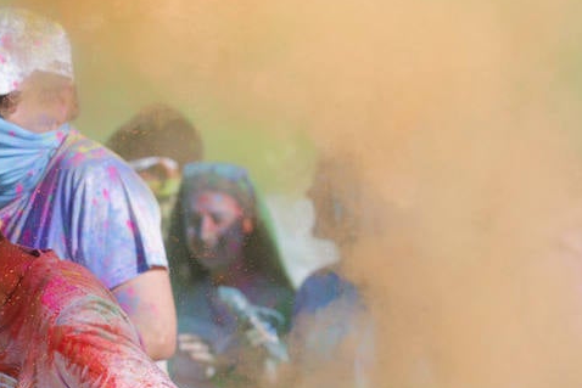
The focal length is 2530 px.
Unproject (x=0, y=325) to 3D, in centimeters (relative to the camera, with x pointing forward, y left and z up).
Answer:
(444, 51, -23)

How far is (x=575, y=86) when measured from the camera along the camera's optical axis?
25.0 feet

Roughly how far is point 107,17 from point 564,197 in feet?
5.80

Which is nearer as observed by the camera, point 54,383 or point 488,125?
point 54,383

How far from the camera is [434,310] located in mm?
7237

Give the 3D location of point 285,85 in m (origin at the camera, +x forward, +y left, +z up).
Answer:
(6.86, 0.01, 0.29)

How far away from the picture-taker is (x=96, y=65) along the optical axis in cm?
645

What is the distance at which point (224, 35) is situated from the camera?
6731mm

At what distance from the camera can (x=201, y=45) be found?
669cm

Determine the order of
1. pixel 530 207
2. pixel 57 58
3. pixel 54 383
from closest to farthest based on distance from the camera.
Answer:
pixel 54 383
pixel 57 58
pixel 530 207

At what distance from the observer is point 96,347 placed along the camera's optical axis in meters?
4.20

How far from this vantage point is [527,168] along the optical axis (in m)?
7.52

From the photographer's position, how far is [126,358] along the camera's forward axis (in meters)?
4.20

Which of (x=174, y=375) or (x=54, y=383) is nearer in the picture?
(x=54, y=383)

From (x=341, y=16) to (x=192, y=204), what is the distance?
69cm

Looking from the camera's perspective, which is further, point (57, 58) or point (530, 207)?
point (530, 207)

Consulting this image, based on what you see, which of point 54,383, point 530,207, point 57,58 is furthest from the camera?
point 530,207

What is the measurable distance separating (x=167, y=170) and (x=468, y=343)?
45.7 inches

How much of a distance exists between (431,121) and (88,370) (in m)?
3.21

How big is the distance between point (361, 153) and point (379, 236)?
0.82 feet

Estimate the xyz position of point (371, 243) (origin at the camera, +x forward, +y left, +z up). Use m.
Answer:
(7.13, -0.23, -0.14)

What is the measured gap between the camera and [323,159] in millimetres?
6993

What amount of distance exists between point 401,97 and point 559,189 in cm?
69
